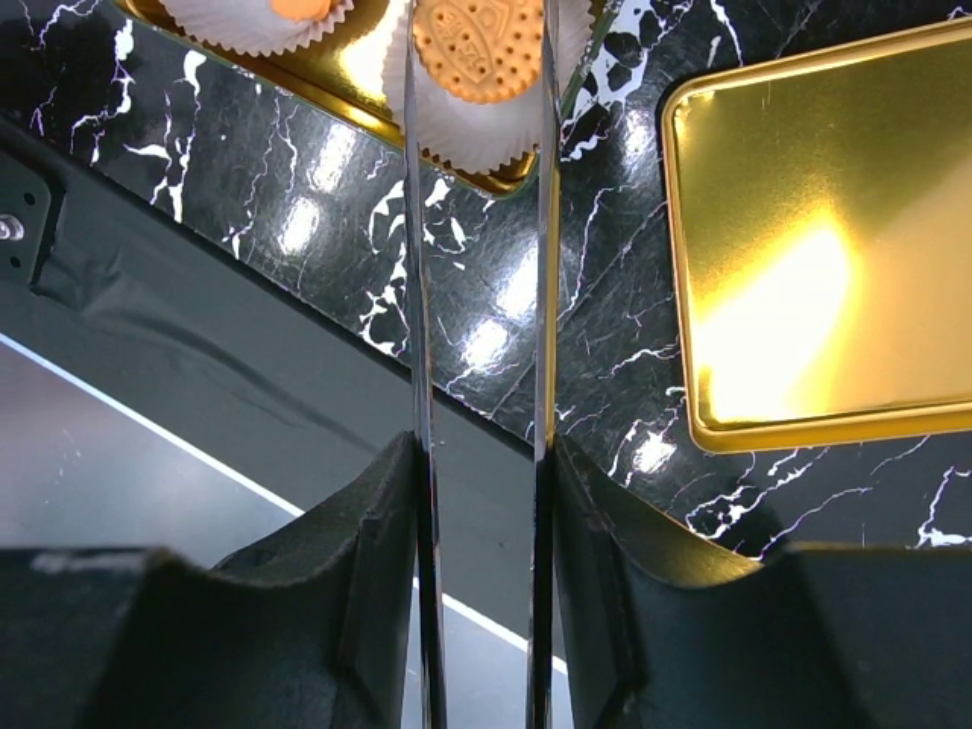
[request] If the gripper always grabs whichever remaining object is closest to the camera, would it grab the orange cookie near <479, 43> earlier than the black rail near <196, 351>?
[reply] yes
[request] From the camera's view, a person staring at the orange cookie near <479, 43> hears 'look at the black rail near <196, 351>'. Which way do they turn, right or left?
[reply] left
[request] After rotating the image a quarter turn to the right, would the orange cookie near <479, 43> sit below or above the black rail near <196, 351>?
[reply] below
